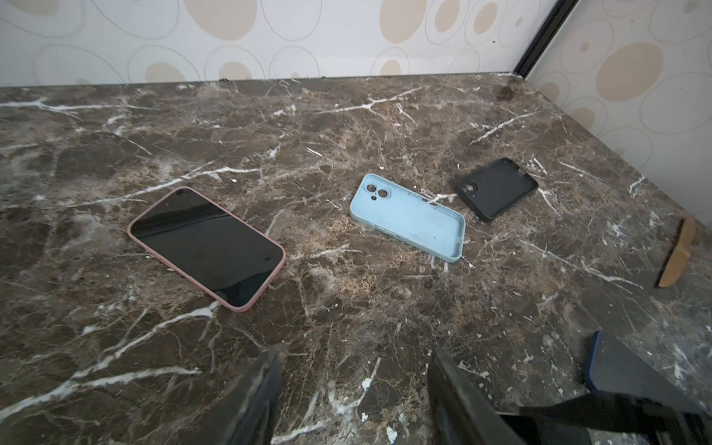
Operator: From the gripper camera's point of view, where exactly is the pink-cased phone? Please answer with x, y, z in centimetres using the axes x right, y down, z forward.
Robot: (-10.0, 7.4, 23.2)
